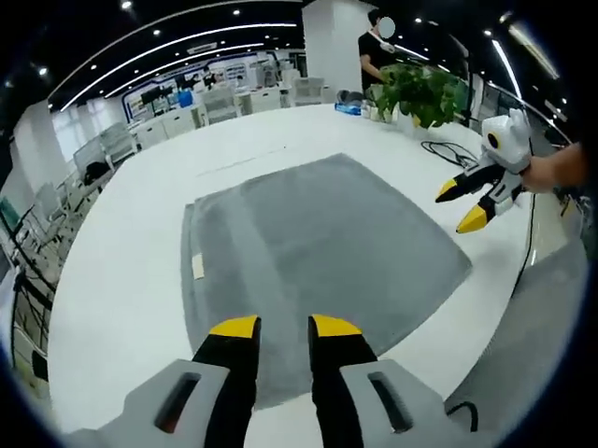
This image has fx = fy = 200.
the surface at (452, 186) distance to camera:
0.234 metres
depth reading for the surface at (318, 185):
0.363 metres
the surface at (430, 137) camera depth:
0.620 metres
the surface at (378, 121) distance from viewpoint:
0.732 metres
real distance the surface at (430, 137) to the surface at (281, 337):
0.880 metres
